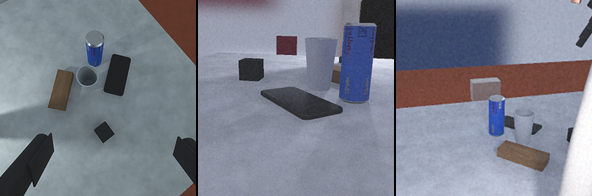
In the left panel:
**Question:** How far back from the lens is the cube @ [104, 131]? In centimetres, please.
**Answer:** 36.1 cm.

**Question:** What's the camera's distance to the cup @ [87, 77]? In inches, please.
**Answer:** 16.1 in.

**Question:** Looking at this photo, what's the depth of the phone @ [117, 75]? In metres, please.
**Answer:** 0.433 m.

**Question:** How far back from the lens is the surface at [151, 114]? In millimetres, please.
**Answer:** 422 mm.

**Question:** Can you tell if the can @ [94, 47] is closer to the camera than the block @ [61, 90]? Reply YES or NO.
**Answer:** YES.

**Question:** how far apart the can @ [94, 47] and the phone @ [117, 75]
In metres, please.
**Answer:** 0.153 m.

